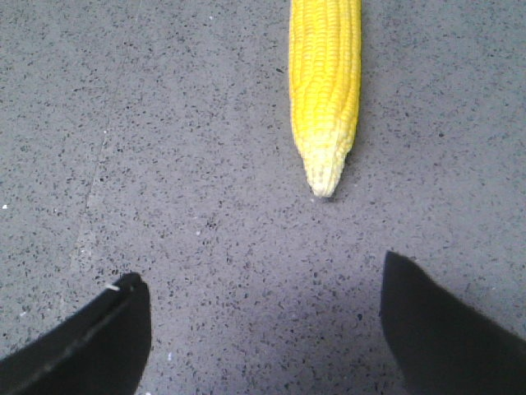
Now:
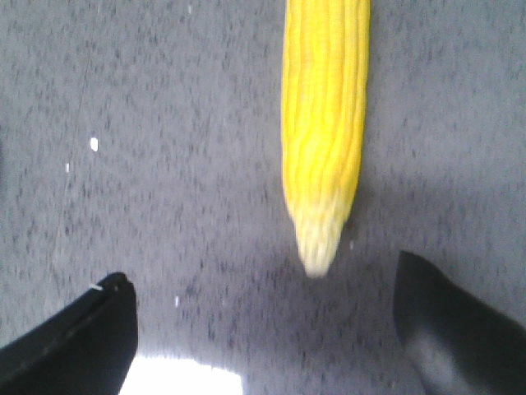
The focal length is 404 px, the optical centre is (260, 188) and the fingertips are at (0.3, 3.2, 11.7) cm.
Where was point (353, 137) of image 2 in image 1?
[351, 84]
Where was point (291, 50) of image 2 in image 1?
[295, 27]
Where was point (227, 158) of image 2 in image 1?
[242, 122]
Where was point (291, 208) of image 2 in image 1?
[299, 143]
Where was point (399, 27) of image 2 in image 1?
[387, 24]
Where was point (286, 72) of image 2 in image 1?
[292, 43]
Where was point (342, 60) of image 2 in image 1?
[338, 27]
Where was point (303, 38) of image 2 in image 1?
[305, 15]
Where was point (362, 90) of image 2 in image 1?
[356, 53]
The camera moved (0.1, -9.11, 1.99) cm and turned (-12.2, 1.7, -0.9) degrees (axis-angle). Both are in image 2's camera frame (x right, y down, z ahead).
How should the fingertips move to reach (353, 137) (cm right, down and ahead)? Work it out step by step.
In image 1: (351, 84)
Lens distortion: small
Without the rotation = (351, 84) rotated by (12.2, -1.7, 0.9) degrees = (348, -12)
Shift in y = -12 - 137 = -149 px
Pixels from centre = -12 - 188 = -200 px
Depth = (focal length * move down - pixels from centre * move ahead) / shift = (404 * (-9.11) - (-200) * 1.99) / (-149) = (-3680.44 - (-398)) / (-149) = -3282.44 / (-149) = 22.0 cm
Right of the camera = (x - centre x) * depth / focal length = (353 - 260) * 22.0 / 404 = 5.1 cm
Down from the camera = (y - centre y) * depth / focal length = (137 - 188) * 22.0 / 404 = -2.8 cm
Offset = (right, down, depth) - fingertips = (5.1, -2.8, 22.0) - (0.3, 3.2, 11.7) = (4.8, -6.0, 10.3) cm
Between the fingers? no
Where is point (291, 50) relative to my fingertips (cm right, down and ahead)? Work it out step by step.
In image 1: (295, 27)
Lens distortion: small
Without the rotation = (295, 27) rotated by (12.2, -1.7, 0.9) degrees = (290, -83)
Shift in y = -83 - 50 = -133 px
Pixels from centre = -83 - 188 = -271 px
Depth = (focal length * move down - pixels from centre * move ahead) / shift = (404 * (-9.11) - (-271) * 1.99) / (-133) = (-3680.44 - (-539.29)) / (-133) = -3141.15 / (-133) = 23.6 cm
Right of the camera = (x - centre x) * depth / focal length = (291 - 260) * 23.6 / 404 = 1.8 cm
Down from the camera = (y - centre y) * depth / focal length = (50 - 188) * 23.6 / 404 = -8.1 cm
Offset = (right, down, depth) - fingertips = (1.8, -8.1, 23.6) - (0.3, 3.2, 11.7) = (1.5, -11.3, 11.9) cm
Between the fingers? no
